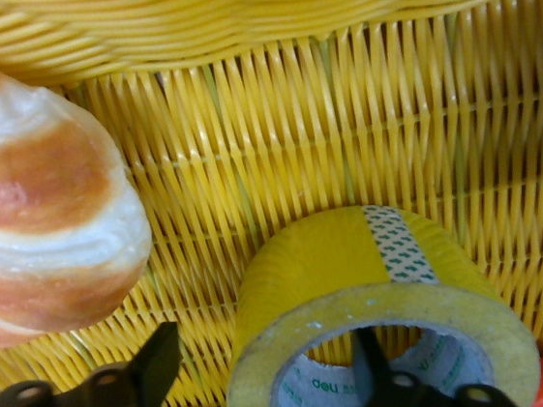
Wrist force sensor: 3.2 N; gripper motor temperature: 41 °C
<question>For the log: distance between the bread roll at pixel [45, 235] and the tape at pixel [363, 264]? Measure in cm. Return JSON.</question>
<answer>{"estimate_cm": 9.3}</answer>
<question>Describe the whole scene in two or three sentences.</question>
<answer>A roll of yellowish packing tape and what looks like a golden-brown and white bread roll sit on a yellow woven surface, which looks like a basket. The bread is at the left edge and the tape is at the lower right. Two black gripper fingers reach in from the bottom, and a sliver of something red shows at the right edge.</answer>
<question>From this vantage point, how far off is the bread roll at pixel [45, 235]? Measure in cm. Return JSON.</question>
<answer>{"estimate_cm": 10.4}</answer>
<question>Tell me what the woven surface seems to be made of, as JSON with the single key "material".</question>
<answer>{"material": "wicker or wicker-like plastic"}</answer>
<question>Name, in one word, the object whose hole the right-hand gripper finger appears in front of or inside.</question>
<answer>Tape</answer>
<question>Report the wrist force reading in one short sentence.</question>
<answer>The wrist force sensor reads 3.2 N.</answer>
